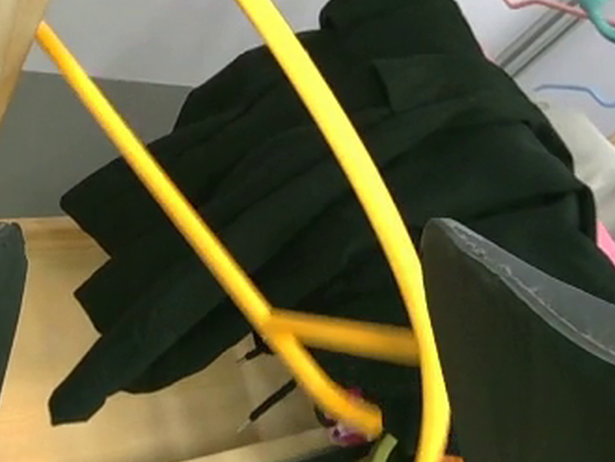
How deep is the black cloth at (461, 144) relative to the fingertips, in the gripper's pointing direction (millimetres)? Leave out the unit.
145
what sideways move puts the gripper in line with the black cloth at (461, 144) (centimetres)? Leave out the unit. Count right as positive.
+11.5
